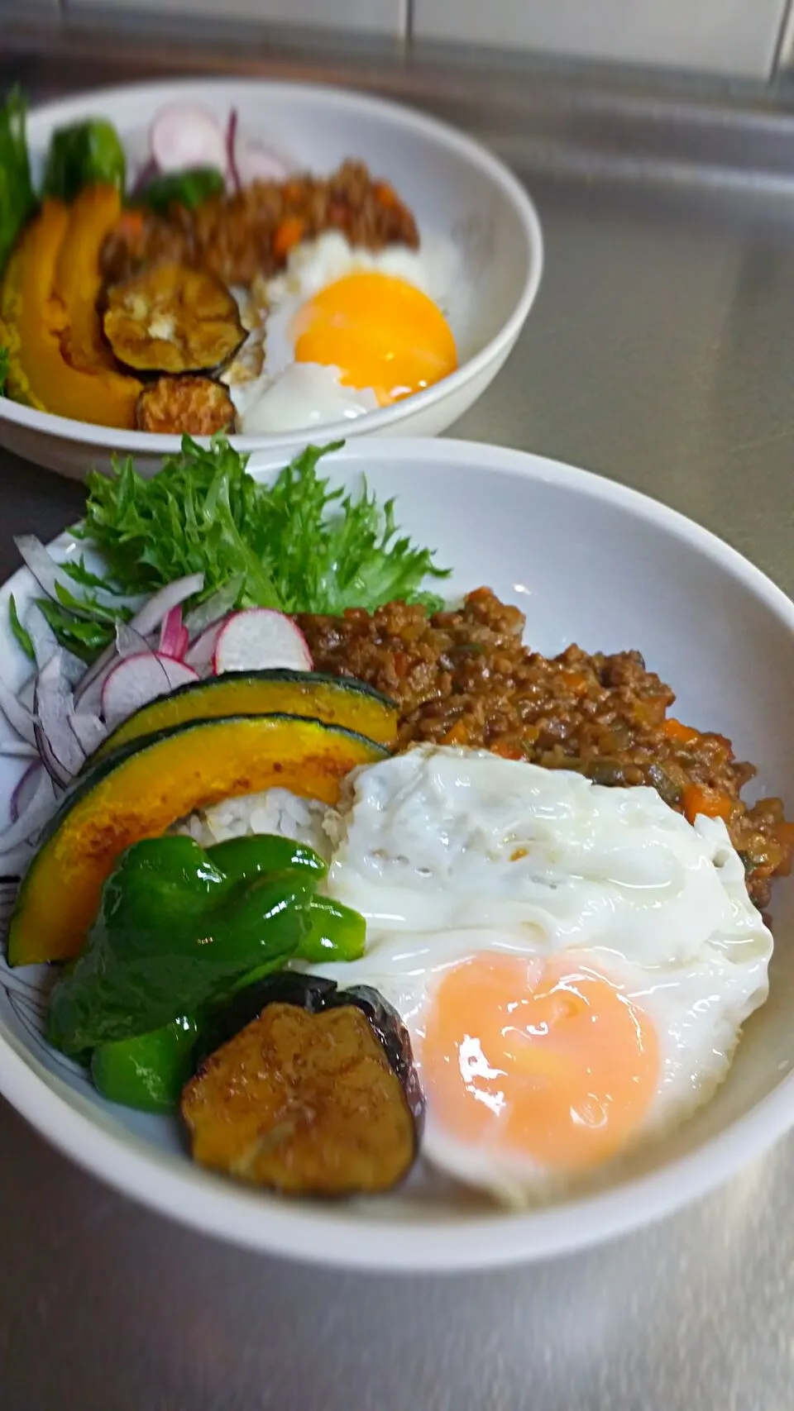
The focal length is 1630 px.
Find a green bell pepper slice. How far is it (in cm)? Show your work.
Location: (183, 933)
Edges: (50, 1023), (309, 848)
Apparent span = sqrt((309 - 50)^2 + (1023 - 848)^2) = 313 px
Real span: about 6.4 cm
Distance from the camera = focal length * real span / apparent span = 1630 * 6.4 / 313 = 33.3 cm
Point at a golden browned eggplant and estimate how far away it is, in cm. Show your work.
Location: (309, 1094)
Edges: (183, 1111), (417, 1079)
Apparent span = sqrt((417 - 183)^2 + (1111 - 1079)^2) = 236 px
Real span: about 4.9 cm
Distance from the camera = focal length * real span / apparent span = 1630 * 4.9 / 236 = 33.8 cm
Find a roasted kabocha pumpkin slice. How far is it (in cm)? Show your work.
Location: (265, 702)
Edges: (103, 741), (392, 702)
Apparent span = sqrt((392 - 103)^2 + (741 - 702)^2) = 292 px
Real span: about 6.8 cm
Distance from the camera = focal length * real span / apparent span = 1630 * 6.8 / 292 = 38.0 cm
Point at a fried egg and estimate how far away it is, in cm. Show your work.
Location: (546, 958)
Edges: (397, 755), (668, 1127)
Apparent span = sqrt((668 - 397)^2 + (1127 - 755)^2) = 460 px
Real span: about 10.4 cm
Distance from the camera = focal length * real span / apparent span = 1630 * 10.4 / 460 = 36.9 cm
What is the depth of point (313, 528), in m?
0.45
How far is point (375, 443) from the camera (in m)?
0.46
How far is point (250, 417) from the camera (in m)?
0.51
